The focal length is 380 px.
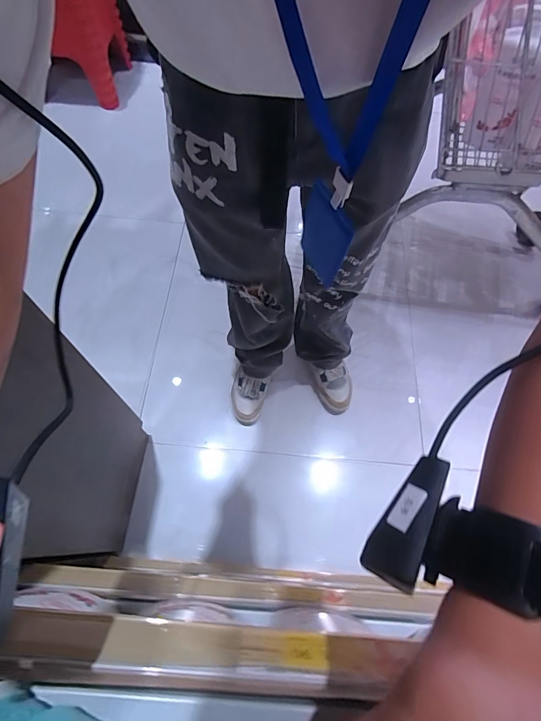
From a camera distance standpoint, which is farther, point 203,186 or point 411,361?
point 411,361

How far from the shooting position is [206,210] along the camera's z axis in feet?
1.861

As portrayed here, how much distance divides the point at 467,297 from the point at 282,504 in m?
0.894

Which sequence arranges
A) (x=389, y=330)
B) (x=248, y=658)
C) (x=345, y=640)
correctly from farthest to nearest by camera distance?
(x=389, y=330), (x=345, y=640), (x=248, y=658)

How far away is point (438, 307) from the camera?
4.125ft

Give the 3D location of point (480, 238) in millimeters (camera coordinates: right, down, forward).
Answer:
(779, -454, 1407)

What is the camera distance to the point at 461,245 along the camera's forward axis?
1.363 m

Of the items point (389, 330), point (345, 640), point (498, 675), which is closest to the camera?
point (498, 675)

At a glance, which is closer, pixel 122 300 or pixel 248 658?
pixel 248 658

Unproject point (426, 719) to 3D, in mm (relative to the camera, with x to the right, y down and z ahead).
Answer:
(60, 138, 146)

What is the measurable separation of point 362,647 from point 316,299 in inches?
25.01

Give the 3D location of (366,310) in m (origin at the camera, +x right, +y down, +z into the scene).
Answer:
(0.311, -0.162, 1.229)

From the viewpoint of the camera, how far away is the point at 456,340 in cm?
119.7

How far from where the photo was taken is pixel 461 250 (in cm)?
134.5

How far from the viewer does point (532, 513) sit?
6.41 inches

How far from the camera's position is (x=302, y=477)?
3.461 feet

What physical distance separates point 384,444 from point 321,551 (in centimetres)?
33.5

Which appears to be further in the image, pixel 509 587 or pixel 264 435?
pixel 264 435

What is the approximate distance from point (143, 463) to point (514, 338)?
1151 mm

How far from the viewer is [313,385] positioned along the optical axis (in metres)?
1.115

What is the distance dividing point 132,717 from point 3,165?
0.301 m

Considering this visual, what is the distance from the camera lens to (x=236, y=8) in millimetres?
207

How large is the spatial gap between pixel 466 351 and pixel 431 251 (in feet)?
1.318
